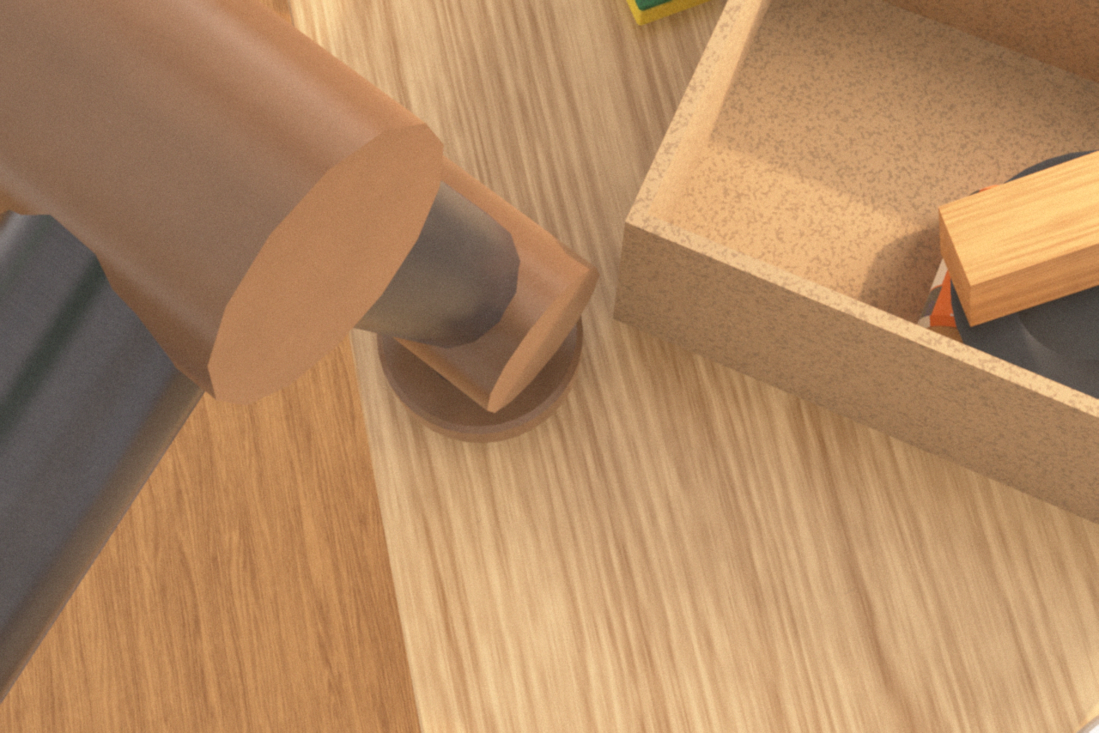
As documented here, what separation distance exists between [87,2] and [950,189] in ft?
2.101

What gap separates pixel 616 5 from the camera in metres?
0.873

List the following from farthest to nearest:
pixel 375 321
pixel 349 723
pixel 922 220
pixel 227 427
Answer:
1. pixel 227 427
2. pixel 349 723
3. pixel 922 220
4. pixel 375 321

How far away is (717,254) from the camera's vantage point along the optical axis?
643 millimetres

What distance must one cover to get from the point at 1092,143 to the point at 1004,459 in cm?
25.0

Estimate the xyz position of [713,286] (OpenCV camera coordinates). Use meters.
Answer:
(0.091, -0.044, 0.679)

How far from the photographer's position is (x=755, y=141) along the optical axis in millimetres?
841

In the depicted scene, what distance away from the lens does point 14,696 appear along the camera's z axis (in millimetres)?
1422

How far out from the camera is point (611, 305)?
2.673 feet

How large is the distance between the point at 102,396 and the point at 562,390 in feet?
1.470

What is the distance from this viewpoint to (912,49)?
0.858 meters

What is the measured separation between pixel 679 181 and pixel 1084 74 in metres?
0.313

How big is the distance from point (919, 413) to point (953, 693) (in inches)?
6.87

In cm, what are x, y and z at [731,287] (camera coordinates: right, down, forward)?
(9.9, -4.3, 66.9)

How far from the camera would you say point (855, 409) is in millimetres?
770

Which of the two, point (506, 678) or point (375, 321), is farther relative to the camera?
point (506, 678)

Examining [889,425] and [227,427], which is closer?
[889,425]

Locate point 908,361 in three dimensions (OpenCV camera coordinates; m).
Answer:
(0.192, -0.003, 0.658)

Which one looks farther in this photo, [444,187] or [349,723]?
[349,723]

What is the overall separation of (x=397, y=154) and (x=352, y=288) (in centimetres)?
5.4

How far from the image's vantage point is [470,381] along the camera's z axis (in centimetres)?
65.3

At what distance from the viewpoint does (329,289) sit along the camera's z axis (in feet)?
1.191

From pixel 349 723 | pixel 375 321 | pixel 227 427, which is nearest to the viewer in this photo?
pixel 375 321
